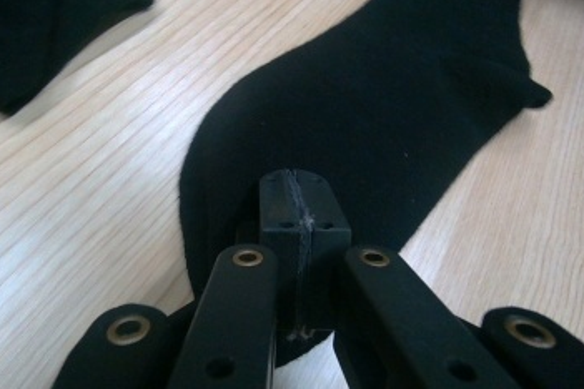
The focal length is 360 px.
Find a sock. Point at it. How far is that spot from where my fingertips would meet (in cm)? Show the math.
Where the fingertips would meet: at (287, 213), depth ~ 11.4 cm
Sock: at (375, 108), depth ~ 13.8 cm
Ahead = object depth - fingertip depth = 13.8 - 11.4 = 2.4 cm
Right of the fingertips ~ 3.6 cm
Down from the fingertips ~ -3.9 cm
Straight-line distance = sqrt(ahead**2 + right**2 + down**2) = sqrt(2.4**2 + 3.6**2 + (-3.9)**2) = 5.8 cm
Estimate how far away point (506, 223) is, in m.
0.13
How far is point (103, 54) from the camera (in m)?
0.13
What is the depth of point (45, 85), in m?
0.12
